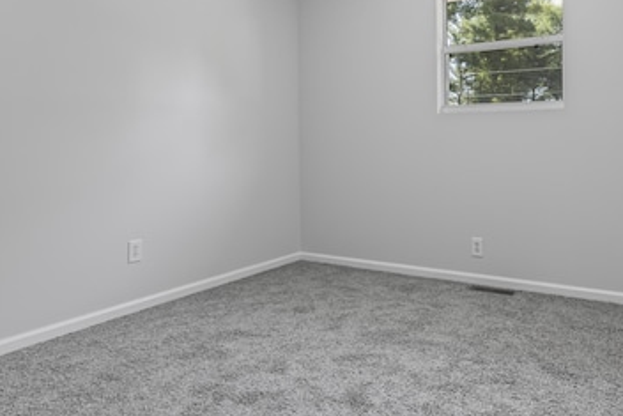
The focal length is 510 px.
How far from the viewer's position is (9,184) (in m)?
2.82

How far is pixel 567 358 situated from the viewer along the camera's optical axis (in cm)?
229

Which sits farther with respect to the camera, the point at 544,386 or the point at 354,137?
the point at 354,137

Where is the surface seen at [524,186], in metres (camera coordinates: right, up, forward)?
(1.45, 0.14, 3.31)

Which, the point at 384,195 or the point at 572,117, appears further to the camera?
the point at 384,195

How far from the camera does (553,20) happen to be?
3117 millimetres

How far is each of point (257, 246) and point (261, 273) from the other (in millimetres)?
208

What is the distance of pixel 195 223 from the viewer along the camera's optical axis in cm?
377

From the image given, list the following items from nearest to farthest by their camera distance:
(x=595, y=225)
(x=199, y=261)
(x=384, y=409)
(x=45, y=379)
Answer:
(x=384, y=409)
(x=45, y=379)
(x=595, y=225)
(x=199, y=261)

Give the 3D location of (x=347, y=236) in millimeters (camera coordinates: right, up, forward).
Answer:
(321, -221, 4309)

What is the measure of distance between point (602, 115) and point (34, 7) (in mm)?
3253

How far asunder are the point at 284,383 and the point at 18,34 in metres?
2.16

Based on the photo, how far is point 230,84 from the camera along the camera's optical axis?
3.91 m

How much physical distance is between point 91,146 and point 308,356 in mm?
1724

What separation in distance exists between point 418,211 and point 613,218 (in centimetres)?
138

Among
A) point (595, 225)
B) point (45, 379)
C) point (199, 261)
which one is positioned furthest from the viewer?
point (199, 261)

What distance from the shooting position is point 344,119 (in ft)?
13.8

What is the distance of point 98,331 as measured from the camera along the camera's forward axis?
10.1 ft

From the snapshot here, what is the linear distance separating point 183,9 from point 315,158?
5.17ft

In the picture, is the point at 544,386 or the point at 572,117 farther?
the point at 572,117

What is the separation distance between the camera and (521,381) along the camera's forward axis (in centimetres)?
212

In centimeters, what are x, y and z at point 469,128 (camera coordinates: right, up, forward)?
(114, 57, 351)

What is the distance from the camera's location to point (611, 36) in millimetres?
2828
